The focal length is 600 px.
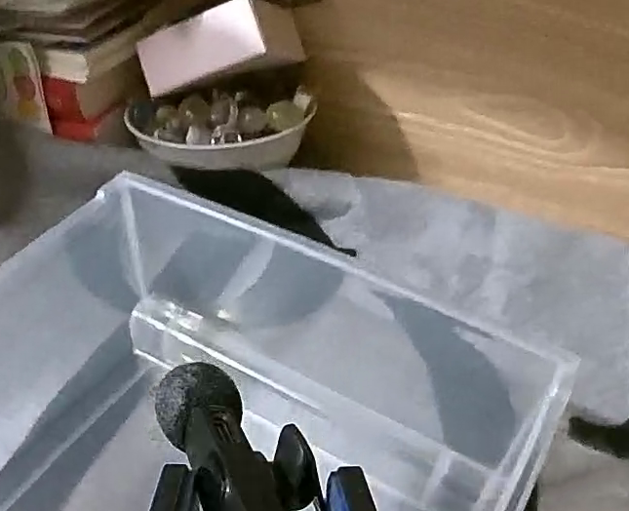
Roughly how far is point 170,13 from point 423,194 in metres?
0.167

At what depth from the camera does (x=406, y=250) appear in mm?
295

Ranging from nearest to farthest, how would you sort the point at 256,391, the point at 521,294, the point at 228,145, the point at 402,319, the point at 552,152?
the point at 402,319, the point at 256,391, the point at 521,294, the point at 228,145, the point at 552,152

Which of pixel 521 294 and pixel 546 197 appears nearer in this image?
pixel 521 294

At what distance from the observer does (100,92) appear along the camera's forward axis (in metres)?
0.311

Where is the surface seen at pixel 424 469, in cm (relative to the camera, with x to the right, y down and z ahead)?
(3.8, 7.1, 19.2)

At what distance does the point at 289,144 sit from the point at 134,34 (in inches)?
4.23

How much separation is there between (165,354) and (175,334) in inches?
0.39

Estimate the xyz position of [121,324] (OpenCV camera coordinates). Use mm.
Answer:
(-76, 26, 228)

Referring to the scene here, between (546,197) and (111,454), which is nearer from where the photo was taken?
(111,454)

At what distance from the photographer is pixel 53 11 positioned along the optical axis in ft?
0.854

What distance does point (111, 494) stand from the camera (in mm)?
186

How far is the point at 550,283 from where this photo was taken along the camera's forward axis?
284 mm

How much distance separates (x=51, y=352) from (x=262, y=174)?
6.17 inches

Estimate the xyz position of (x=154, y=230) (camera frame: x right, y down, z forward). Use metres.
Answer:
(-0.056, -0.009, 0.208)

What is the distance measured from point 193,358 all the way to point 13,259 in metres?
0.084

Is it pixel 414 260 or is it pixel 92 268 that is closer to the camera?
pixel 92 268

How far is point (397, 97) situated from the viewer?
0.360 m

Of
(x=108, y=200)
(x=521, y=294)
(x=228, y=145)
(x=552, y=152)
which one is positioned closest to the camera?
(x=108, y=200)

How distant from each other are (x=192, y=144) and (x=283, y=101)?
0.185 feet

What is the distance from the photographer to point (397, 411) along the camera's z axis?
19.3cm

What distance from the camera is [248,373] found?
0.719ft

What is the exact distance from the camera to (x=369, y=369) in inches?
7.50
